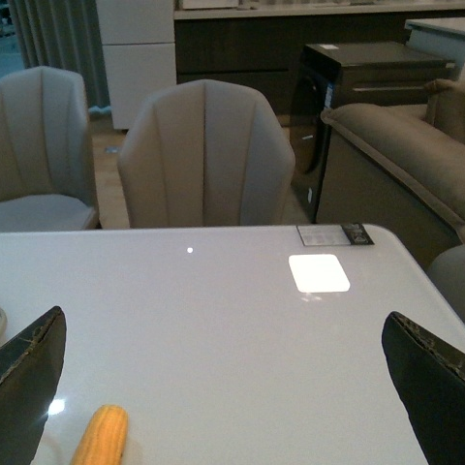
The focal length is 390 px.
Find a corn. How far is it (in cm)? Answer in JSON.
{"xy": [100, 435], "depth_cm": 38.3}
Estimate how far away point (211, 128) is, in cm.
104.2
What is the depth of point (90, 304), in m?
0.627
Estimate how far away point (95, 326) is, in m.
0.584
